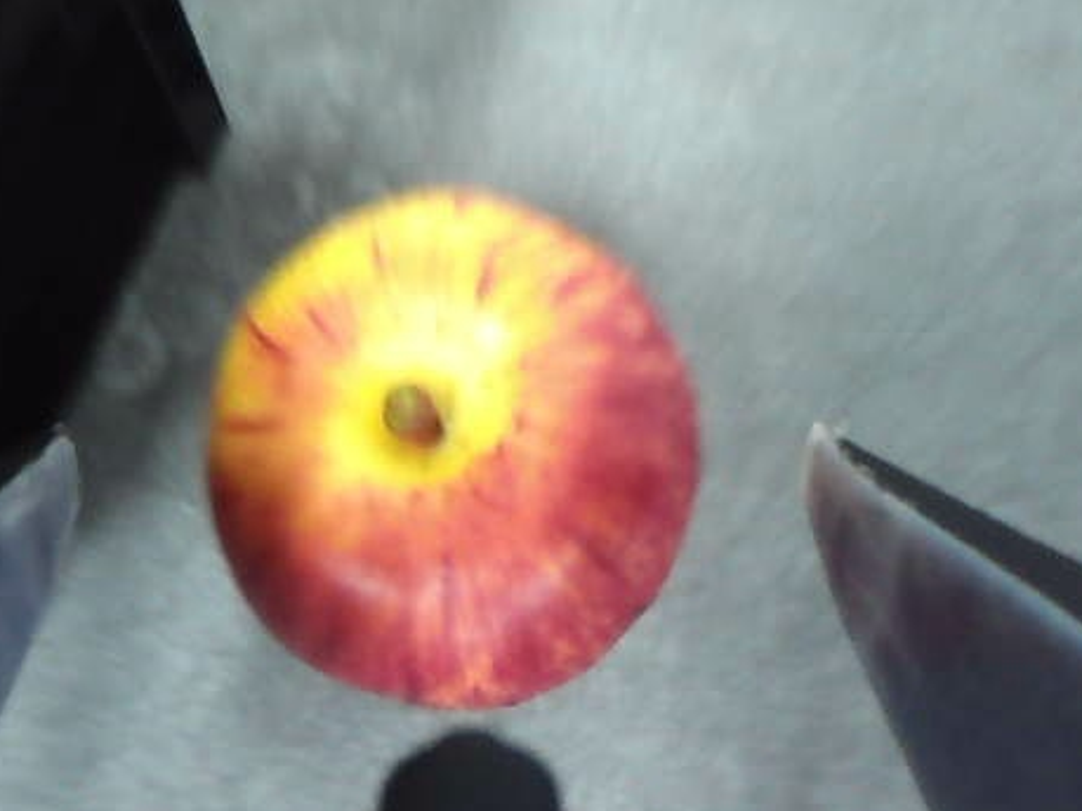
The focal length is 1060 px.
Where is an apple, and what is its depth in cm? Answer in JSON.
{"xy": [456, 442], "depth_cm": 13.6}
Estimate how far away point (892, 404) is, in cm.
20.2
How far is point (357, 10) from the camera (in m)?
0.239
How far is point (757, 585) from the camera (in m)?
0.189
